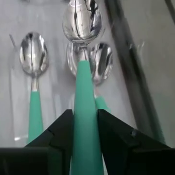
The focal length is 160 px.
camera range to the teal-handled spoon at pixel (82, 73) (m) = 0.118
depth of the spot at pixel (61, 95) (m) = 0.204
the spot at pixel (170, 53) depth from viewpoint (m) = 0.269
the spot at pixel (80, 131) range from camera (m) = 0.089
greater camera distance (the spot at pixel (30, 64), the spot at pixel (2, 153)) = spot at pixel (30, 64)
camera-to-spot at pixel (56, 78) distance (m) = 0.212
depth of the spot at pixel (15, 120) (m) = 0.182
